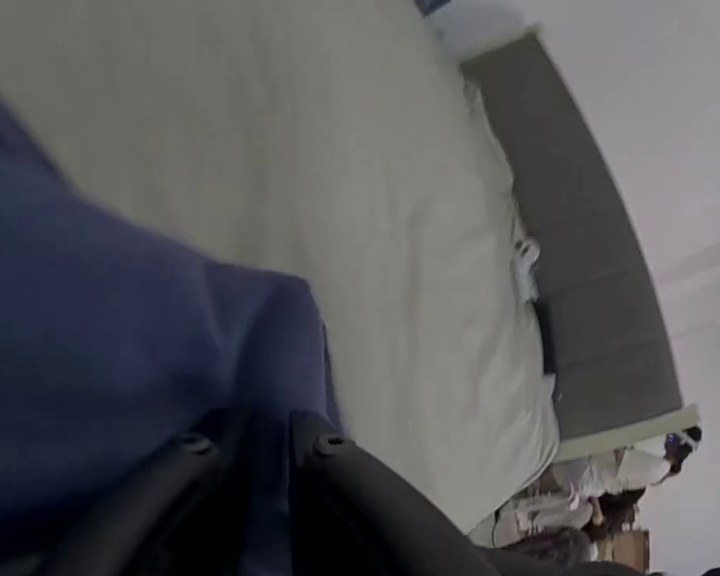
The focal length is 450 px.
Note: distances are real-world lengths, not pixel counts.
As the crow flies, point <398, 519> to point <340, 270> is 19.5 centimetres.
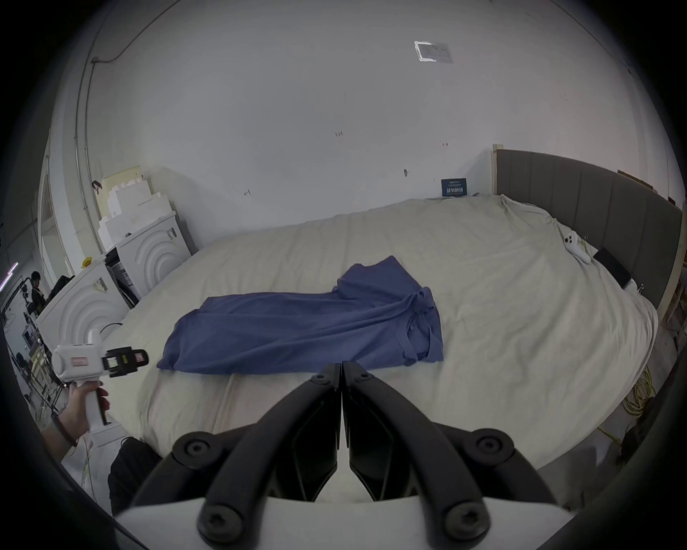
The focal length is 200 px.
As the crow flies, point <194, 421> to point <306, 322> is 30.3 centimetres.
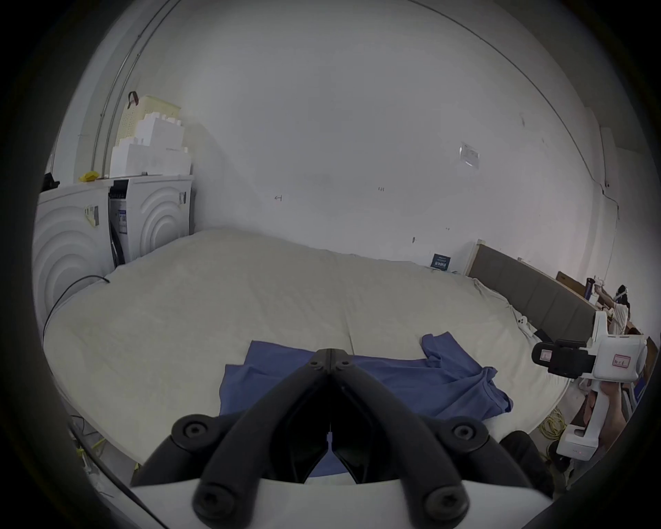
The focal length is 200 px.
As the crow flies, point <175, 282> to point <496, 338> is 121.8 centimetres.
